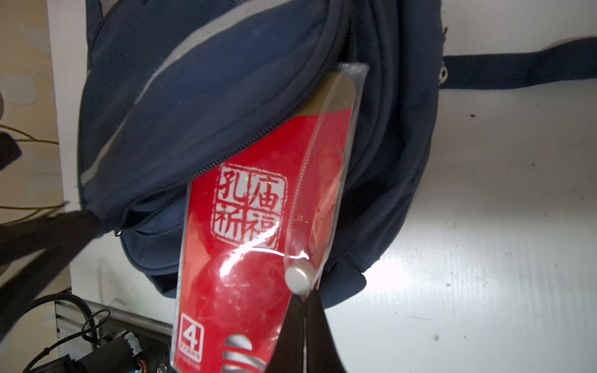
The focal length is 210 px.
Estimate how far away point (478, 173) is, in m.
0.158
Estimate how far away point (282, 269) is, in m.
0.111
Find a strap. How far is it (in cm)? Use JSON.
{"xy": [488, 71], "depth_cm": 15.3}
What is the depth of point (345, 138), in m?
0.108
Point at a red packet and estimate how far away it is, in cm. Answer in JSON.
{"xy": [262, 211], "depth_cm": 11.4}
